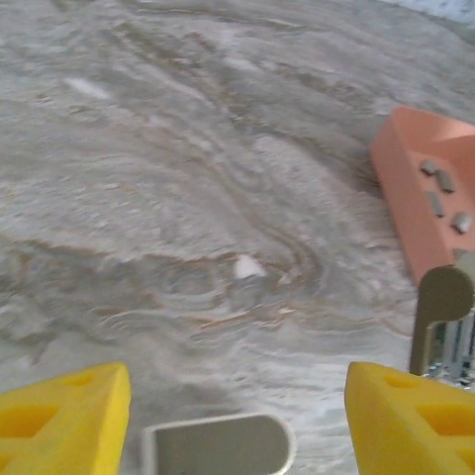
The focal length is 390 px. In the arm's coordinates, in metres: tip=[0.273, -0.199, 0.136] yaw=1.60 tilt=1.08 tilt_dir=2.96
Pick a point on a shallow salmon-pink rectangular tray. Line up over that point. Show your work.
Shallow salmon-pink rectangular tray: pixel (413, 136)
Going straight down, the gripper lands at: (159, 433)
Error right in the image ≈ 0.223 m
Error up in the image ≈ 0.275 m
Image right, in the arm's axes = (cos(yaw), sin(yaw)) = (cos(1.60), sin(1.60)) = (-0.029, 1.000)
Image up, in the arm's axes = (-sin(yaw), cos(yaw)) = (-1.000, -0.029)
Move = error right × image right + error up × image up = 0.223 × (-0.029, 1.000) + 0.275 × (-1.000, -0.029) = (-0.281, 0.215) m
Goal = tip + move = (0.273, -0.199) + (-0.281, 0.215) = (-0.008, 0.016) m
Length of the move = √((-0.281)² + 0.215²) = 0.354 m
Lined up before the move (within 0.02 m)? 0.354 ≥ 0.02, so no
